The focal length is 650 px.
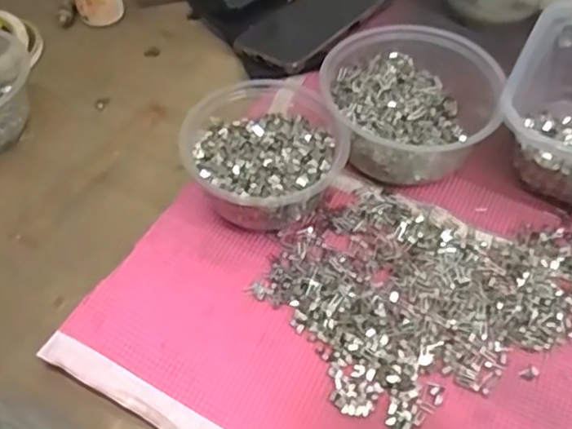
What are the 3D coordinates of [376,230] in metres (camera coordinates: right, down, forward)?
(0.066, 0.012, 0.473)

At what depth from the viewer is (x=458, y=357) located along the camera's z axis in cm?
41.4

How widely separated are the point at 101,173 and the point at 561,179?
0.349 metres

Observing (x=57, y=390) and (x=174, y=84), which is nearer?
(x=57, y=390)

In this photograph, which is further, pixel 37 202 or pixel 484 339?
pixel 37 202

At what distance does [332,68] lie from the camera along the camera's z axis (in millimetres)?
495

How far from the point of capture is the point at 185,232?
18.64 inches

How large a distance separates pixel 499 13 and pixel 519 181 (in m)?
0.192

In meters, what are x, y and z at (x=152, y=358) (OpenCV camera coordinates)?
(-0.085, 0.092, 0.412)

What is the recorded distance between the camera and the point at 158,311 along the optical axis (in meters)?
0.431

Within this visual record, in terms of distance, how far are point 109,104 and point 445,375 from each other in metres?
0.356

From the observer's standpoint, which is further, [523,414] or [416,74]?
[416,74]

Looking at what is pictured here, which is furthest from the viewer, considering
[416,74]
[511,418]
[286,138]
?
[416,74]

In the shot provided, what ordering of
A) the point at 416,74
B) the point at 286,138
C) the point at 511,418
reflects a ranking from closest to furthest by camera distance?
the point at 511,418 < the point at 286,138 < the point at 416,74

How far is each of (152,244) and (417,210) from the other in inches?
7.70

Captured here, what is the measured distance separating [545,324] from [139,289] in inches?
10.67

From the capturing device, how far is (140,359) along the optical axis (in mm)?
412

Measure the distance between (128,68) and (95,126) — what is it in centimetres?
8.1

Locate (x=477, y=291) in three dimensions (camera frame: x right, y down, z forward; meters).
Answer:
(0.130, 0.052, 0.441)

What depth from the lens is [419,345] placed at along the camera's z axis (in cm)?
41.7

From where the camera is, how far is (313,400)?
39.8cm

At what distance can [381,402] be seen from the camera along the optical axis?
0.396 meters

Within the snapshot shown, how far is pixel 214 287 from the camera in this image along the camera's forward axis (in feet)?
1.454
